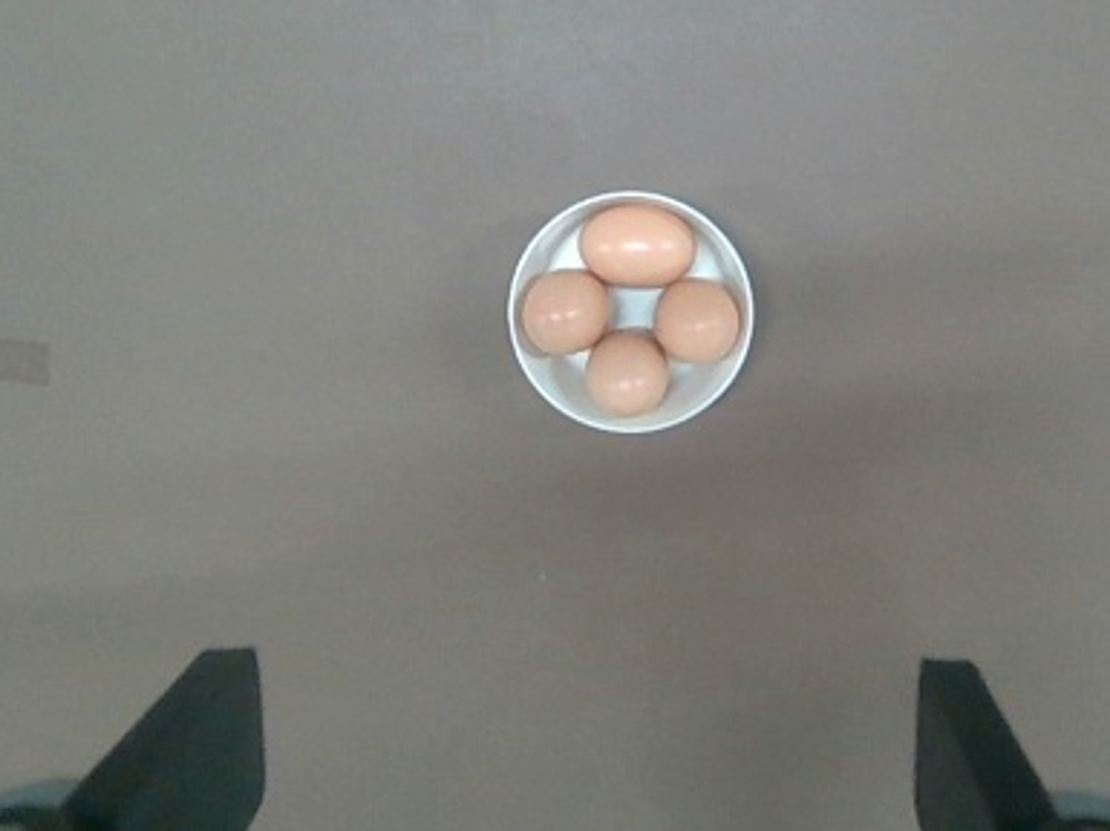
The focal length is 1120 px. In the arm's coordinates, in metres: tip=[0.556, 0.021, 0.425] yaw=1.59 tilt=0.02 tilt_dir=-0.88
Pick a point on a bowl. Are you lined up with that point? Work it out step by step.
Bowl: at (632, 313)
Where the gripper would land: (655, 290)
Error right in the picture ≈ -0.011 m
Error up in the picture ≈ -0.012 m
Picture right, in the arm's axes = (cos(yaw), sin(yaw)) = (cos(1.59), sin(1.59)) = (-0.019, 1.000)
Picture up, in the arm's axes = (-sin(yaw), cos(yaw)) = (-1.000, -0.019)
Move = error right × picture right + error up × picture up = -0.011 × (-0.019, 1.000) + (-0.012) × (-1.000, -0.019) = (0.012, -0.011) m
Target = tip + move = (0.556, 0.021) + (0.012, -0.011) = (0.568, 0.010) m
Length of the move = √(0.012² + (-0.011)²) = 0.016 m
Lined up (within 0.02 m)? 0.016 < 0.02, so yes
